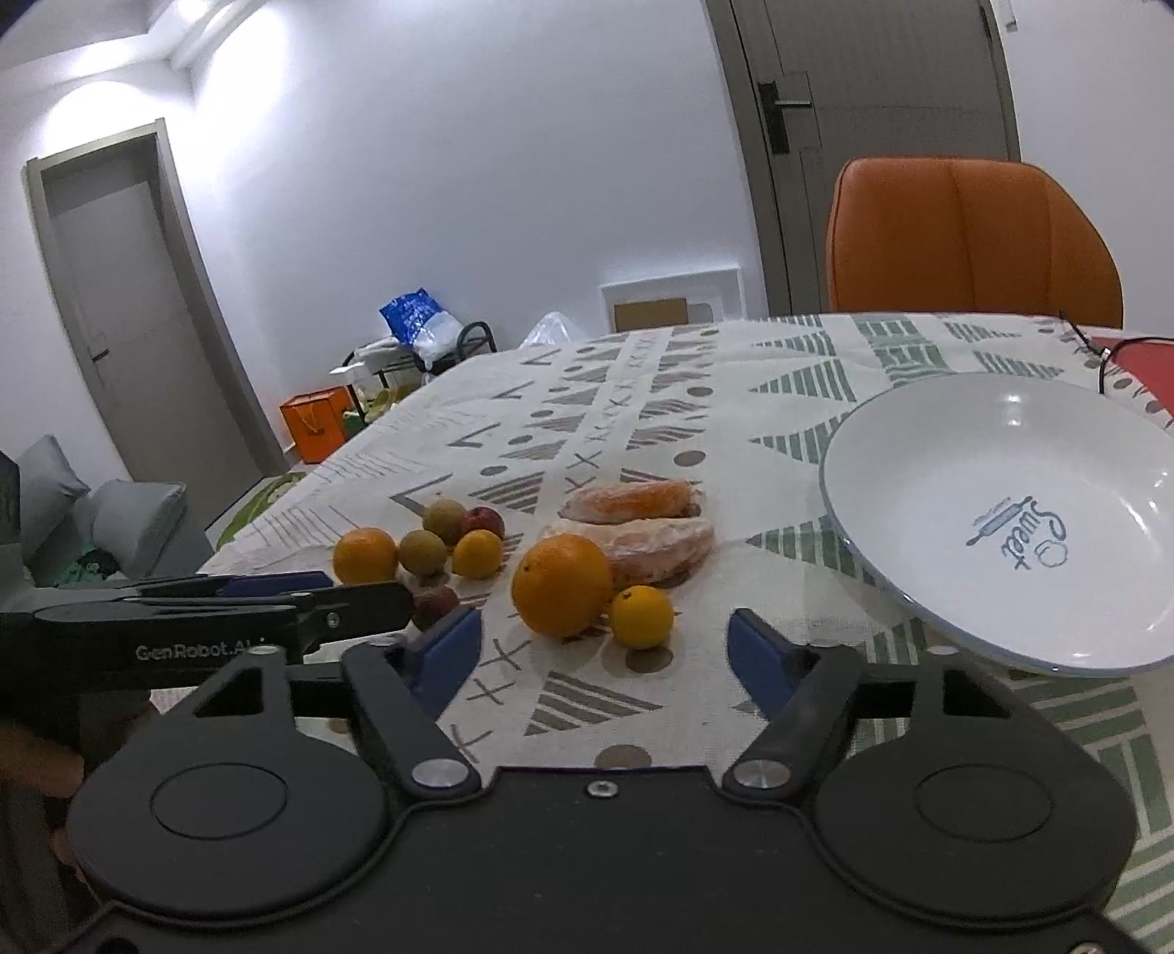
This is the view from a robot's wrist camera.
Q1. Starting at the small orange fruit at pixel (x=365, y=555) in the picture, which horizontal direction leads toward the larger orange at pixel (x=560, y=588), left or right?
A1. right

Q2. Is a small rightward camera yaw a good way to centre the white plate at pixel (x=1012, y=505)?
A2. yes

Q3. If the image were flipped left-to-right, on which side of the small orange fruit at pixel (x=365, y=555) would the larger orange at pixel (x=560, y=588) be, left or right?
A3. left

